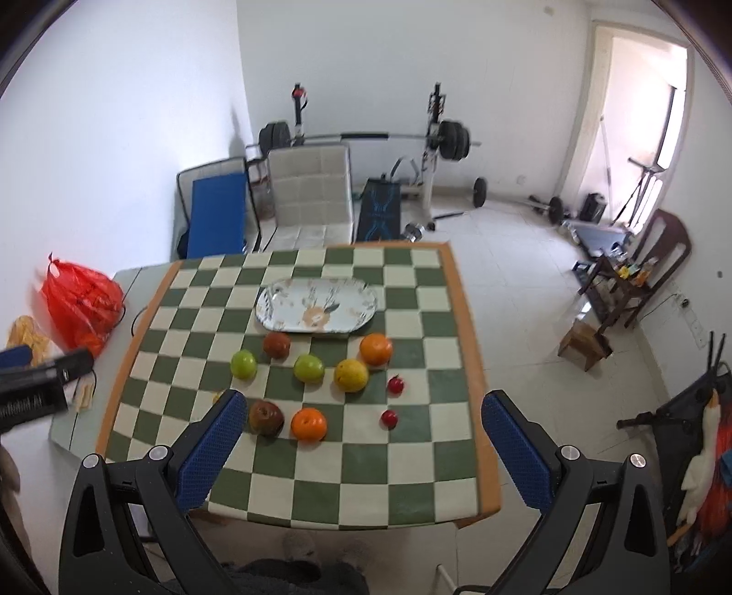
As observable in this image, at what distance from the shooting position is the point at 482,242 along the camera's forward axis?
2002 millimetres

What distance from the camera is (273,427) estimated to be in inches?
17.63

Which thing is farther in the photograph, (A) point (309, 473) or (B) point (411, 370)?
(B) point (411, 370)

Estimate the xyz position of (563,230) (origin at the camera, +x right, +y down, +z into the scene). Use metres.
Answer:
(1.950, -0.784, 2.169)

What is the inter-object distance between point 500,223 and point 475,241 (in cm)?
45.6

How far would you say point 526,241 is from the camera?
2.044m

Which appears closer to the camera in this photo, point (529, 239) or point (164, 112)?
point (164, 112)

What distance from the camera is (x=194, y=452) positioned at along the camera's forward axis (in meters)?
0.072

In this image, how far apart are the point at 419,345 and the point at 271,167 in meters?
1.095

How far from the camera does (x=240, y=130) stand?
1720 mm

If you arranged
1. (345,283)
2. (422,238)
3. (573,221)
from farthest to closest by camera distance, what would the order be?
(573,221)
(422,238)
(345,283)

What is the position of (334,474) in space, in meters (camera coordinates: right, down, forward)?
(-0.052, 0.287, 0.435)

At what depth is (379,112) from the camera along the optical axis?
1.860 metres

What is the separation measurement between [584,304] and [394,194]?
66.48 inches

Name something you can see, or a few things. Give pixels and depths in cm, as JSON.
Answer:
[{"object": "brownish apple", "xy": [265, 416], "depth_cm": 45.0}, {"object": "empty oval patterned plate", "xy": [317, 306], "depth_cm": 66.0}, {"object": "green apple", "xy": [243, 364], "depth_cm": 52.0}, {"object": "green-and-white checked table", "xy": [412, 457], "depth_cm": 45.3}]

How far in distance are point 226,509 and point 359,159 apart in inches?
95.65

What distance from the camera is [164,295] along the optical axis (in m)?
0.697

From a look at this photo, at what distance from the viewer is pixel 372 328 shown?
62.8cm
